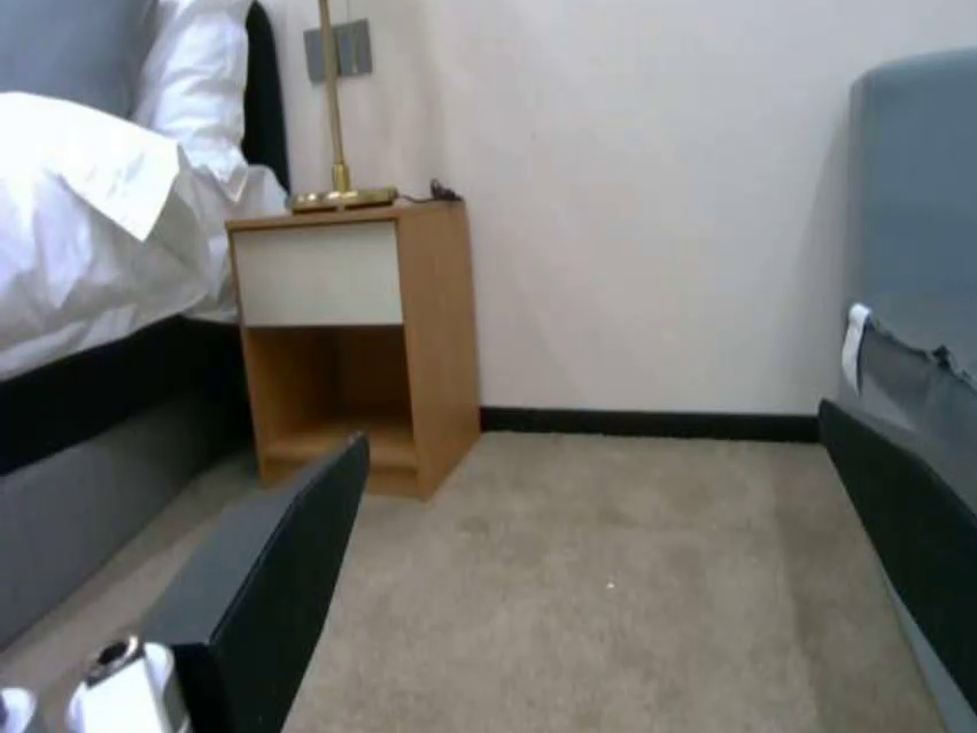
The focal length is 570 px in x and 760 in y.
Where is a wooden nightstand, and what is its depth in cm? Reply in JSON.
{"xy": [354, 299], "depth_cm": 107.7}
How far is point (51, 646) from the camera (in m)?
0.823
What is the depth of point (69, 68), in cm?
107.0
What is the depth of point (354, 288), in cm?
107.2
